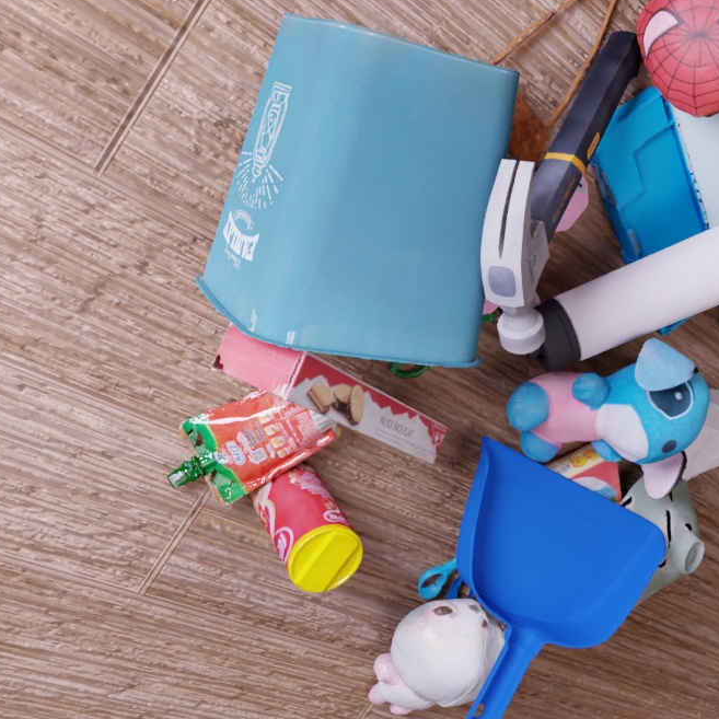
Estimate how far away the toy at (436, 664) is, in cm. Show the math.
Edge pixels: (374, 660), (496, 659)
Physical size ≈ 13.2 cm
Size in pixels = √((496 − 374)² + (660 − 659)²) = 122 px
Focal length ≈ 1000 px
Depth = focal length × physical size ÷ size in pixels = 1000 × 13.2 ÷ 122 = 108.2 cm
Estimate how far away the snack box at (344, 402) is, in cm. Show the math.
Edge pixels: (220, 343), (442, 441)
Physical size ≈ 19.9 cm
Size in pixels = √((442 − 220)² + (441 − 343)²) = 243 px
Depth = focal length × physical size ÷ size in pixels = 1000 × 19.9 ÷ 243 = 81.9 cm
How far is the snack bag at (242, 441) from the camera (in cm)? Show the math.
Edge pixels: (171, 485), (309, 410)
Physical size ≈ 13.9 cm
Size in pixels = √((309 − 171)² + (485 − 410)²) = 157 px
Depth = focal length × physical size ÷ size in pixels = 1000 × 13.9 ÷ 157 = 88.5 cm
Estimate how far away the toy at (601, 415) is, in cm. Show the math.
Edge pixels: (506, 415), (707, 415)
Physical size ≈ 19.6 cm
Size in pixels = 707 − 506 = 201 px
Depth = focal length × physical size ÷ size in pixels = 1000 × 19.6 ÷ 201 = 97.5 cm
